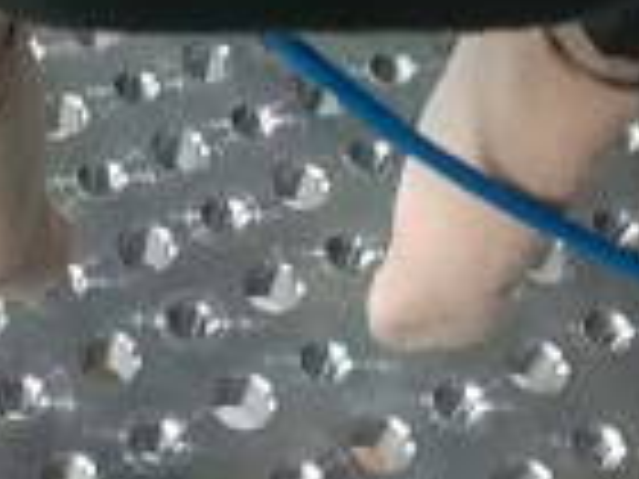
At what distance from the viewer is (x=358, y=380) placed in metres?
0.20

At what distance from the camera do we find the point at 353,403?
201 millimetres

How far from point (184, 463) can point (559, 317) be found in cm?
6.3

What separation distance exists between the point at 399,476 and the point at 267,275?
0.118ft

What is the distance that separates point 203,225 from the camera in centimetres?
21.3

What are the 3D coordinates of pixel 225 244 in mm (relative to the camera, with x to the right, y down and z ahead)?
(-14, 1, 212)

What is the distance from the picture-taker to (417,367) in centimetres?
20.7

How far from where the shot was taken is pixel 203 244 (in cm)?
21.1

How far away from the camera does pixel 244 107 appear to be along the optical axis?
0.748ft

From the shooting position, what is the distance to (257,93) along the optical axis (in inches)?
9.06

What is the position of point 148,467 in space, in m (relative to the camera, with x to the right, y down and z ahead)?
(-0.023, 0.031, 0.189)

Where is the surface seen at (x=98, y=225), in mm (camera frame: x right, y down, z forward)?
(-34, -2, 209)

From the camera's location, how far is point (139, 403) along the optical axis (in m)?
0.19

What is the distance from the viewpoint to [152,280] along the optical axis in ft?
0.68

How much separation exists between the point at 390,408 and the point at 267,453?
0.78 inches
